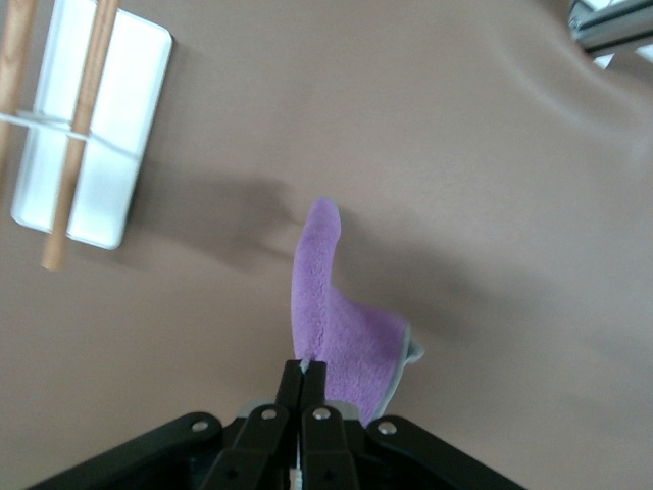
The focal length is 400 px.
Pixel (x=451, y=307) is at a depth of 53.8 centimetres.
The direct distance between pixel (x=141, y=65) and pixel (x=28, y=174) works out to 16.4 centimetres.
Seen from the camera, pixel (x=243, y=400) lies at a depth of 52.4 centimetres.
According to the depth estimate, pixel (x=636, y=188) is 53.5 centimetres from the camera.
